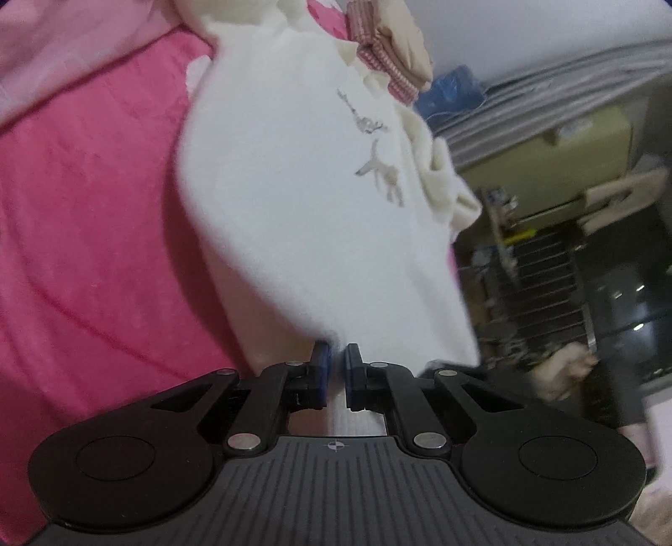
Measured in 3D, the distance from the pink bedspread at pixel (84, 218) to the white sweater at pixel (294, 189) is 15.7 centimetres.
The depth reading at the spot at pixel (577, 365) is 112.6 centimetres.
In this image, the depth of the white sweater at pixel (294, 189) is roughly 23.6 centimetres.
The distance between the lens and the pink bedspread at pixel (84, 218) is 11.3 centimetres.
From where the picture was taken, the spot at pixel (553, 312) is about 247.0 centimetres away.
